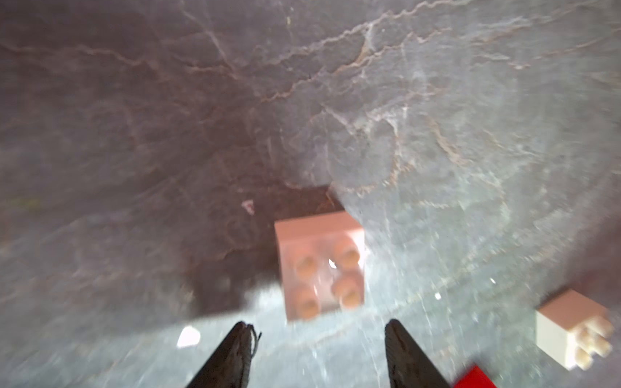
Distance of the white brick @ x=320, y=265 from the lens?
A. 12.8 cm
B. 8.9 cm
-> B
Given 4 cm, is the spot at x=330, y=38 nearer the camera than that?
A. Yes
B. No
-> B
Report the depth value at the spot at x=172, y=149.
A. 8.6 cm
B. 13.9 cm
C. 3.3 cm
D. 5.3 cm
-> A
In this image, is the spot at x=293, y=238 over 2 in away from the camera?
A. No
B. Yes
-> B
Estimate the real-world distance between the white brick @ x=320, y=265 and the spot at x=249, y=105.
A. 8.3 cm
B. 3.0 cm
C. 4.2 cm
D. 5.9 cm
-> D
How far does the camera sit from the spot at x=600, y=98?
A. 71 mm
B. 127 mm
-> B
